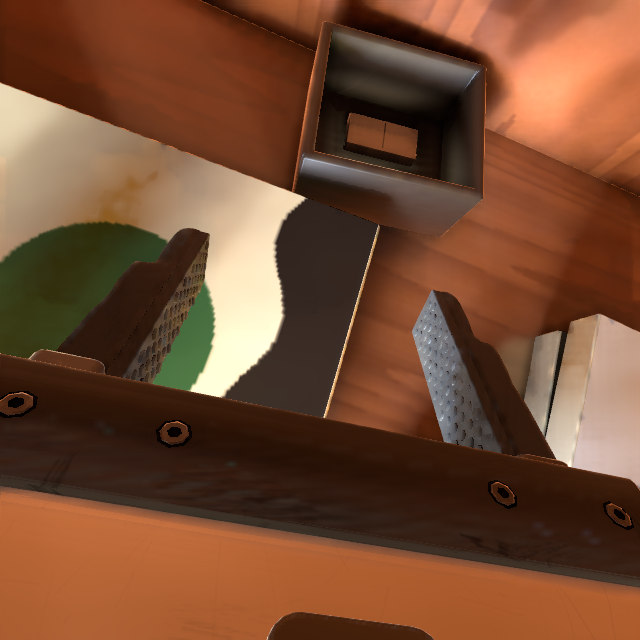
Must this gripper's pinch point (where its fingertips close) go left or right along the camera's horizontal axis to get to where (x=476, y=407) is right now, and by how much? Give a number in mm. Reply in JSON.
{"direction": "right", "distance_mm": 40}

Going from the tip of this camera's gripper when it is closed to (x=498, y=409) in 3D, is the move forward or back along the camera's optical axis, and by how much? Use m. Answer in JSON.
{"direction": "back", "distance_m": 0.050}

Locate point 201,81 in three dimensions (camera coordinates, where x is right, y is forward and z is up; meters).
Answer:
(-0.075, 0.263, 0.151)

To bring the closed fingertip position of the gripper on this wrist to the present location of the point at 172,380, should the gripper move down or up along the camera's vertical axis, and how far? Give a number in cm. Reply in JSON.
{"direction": "down", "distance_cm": 3.9}

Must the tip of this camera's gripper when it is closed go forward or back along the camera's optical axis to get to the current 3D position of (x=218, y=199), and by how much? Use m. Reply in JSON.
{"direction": "forward", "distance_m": 0.051}

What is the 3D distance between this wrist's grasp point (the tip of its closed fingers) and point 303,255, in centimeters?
5.6

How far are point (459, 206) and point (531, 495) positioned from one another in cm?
19.4

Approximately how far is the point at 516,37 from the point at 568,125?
0.074 m

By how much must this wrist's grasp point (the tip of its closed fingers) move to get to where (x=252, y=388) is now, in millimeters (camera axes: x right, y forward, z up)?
(-29, 33, -43)

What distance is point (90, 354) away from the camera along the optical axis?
82 millimetres

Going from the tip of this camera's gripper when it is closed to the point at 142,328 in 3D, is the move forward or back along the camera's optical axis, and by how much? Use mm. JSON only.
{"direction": "back", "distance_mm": 59}

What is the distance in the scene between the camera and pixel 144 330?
9.3 cm

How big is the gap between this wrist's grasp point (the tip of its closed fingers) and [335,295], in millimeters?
51

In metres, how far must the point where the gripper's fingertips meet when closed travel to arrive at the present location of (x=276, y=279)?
0.052

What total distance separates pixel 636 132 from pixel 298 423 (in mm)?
319

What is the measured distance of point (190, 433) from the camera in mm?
58

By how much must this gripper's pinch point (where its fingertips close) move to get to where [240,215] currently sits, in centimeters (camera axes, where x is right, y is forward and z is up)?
(-3.8, 5.1, 3.9)

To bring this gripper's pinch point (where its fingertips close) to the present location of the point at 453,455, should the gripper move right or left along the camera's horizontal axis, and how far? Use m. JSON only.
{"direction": "right", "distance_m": 0.023}

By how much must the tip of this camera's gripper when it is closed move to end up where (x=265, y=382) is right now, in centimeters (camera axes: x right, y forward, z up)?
(-2.4, 3.5, -4.1)

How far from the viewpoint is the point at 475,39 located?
245 millimetres
